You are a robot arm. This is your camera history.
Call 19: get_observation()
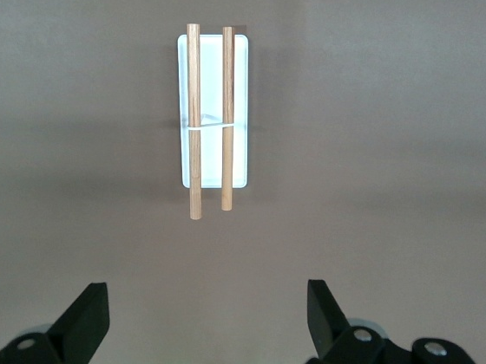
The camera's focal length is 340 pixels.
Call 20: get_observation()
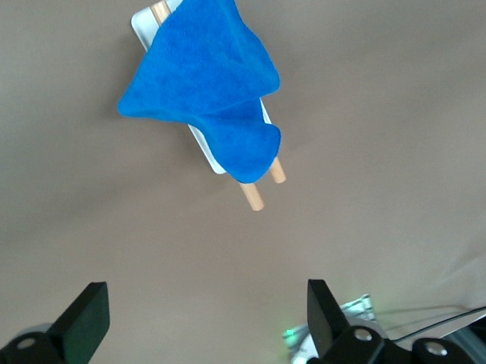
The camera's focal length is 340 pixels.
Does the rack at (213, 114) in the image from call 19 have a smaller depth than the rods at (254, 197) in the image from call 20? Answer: no
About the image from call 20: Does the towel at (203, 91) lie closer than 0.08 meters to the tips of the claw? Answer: no
